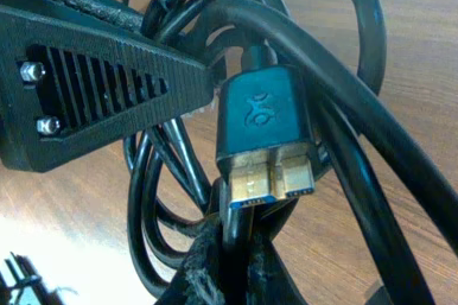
Operator: wrist cam: the plug at (264, 139) above or below the jaws' center line, how far
Answer in a sentence.
Robot: Shift 32 mm up to line up.
Operator: In the left-right direction, how far is the plug at (264, 139) from the fingers? Tell me briefly.
Robot: Close to 5 mm right.
